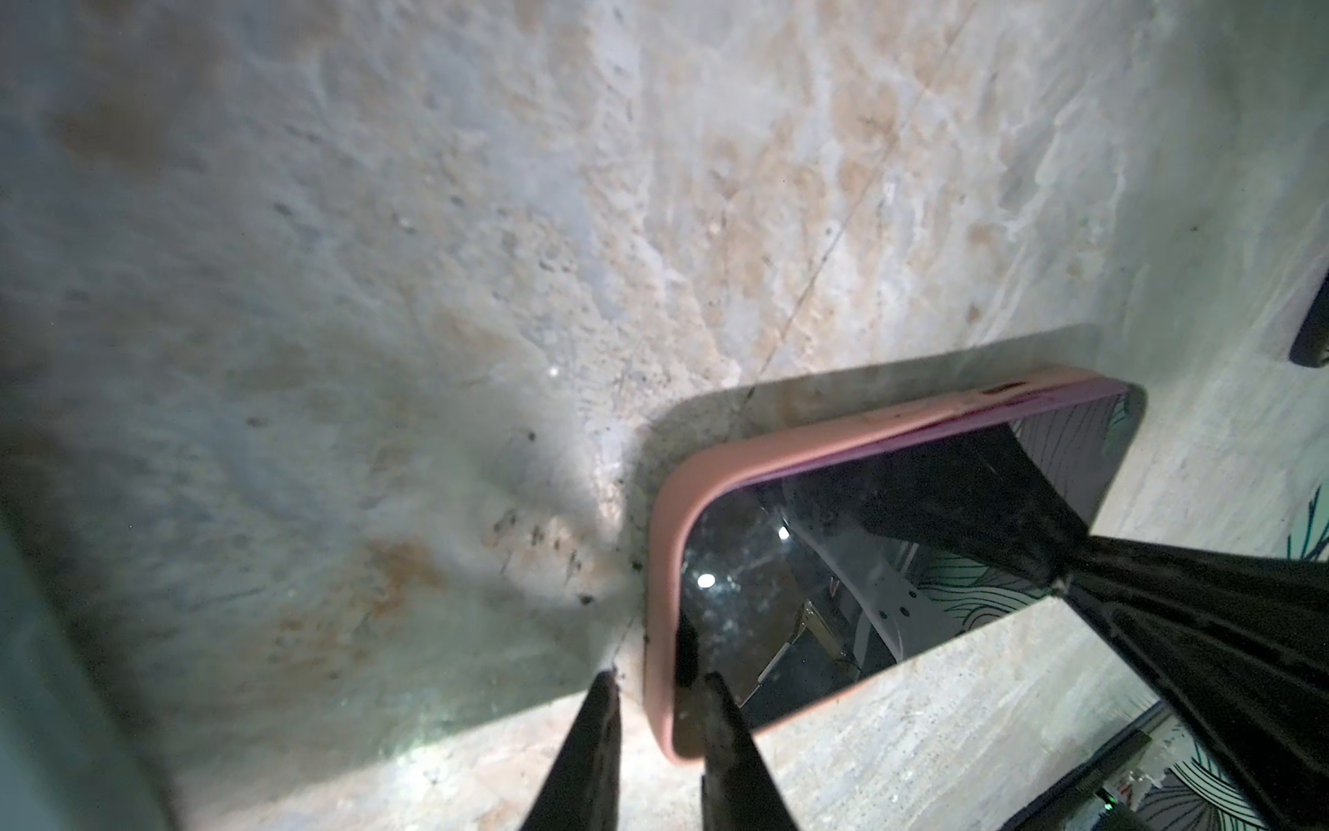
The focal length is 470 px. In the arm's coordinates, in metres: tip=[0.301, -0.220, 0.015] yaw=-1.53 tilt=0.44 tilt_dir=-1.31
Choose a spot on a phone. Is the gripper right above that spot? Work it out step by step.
Phone: pixel (814, 575)
Where the gripper would land: (649, 695)
Gap right in the image ≈ 0.037 m
Gap up in the image ≈ 0.018 m
Image right, in the arm's axes = (cos(yaw), sin(yaw)) = (cos(-1.53), sin(-1.53)) = (0.041, -0.999)
Image up, in the arm's axes = (-sin(yaw), cos(yaw)) = (0.999, 0.041)
Move = gap right × image right + gap up × image up = 0.037 × (0.041, -0.999) + 0.018 × (0.999, 0.041) = (0.019, -0.036) m
New position = tip + move = (0.301, -0.220) + (0.019, -0.036) = (0.320, -0.256) m
Distance to move = √(0.019² + (-0.036)²) = 0.041 m
Lined up (within 0.02 m)? 0.041 ≥ 0.02, so no
